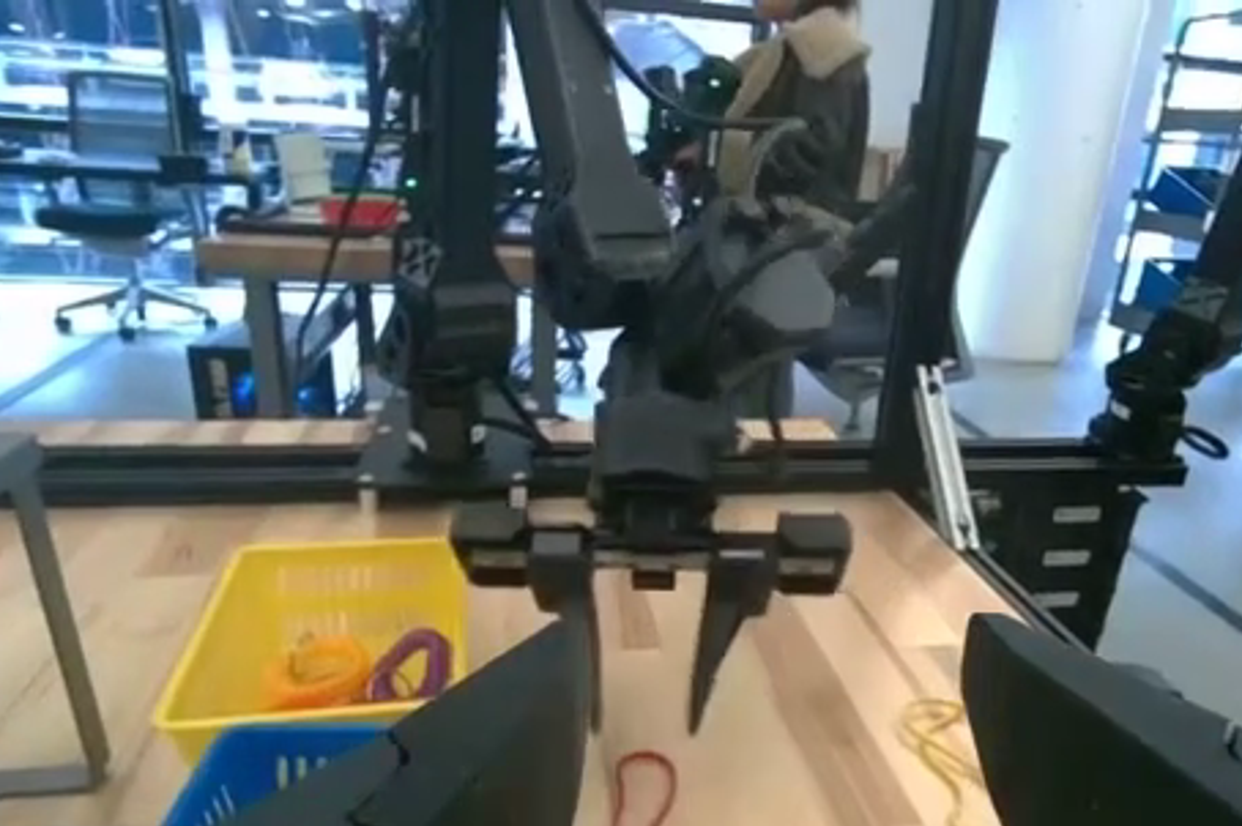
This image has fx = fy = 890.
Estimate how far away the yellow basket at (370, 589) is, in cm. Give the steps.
Physical size ≈ 13.8 cm
Opposite edges: (179, 664), (463, 605)
Apparent size = √((463 − 179)² + (664 − 605)²) = 290 px
Distance = focal length × physical size ÷ apparent size = 890 × 13.8 ÷ 290 = 42.4 cm
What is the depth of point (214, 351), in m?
2.392
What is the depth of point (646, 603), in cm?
54.3
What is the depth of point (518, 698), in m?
0.080
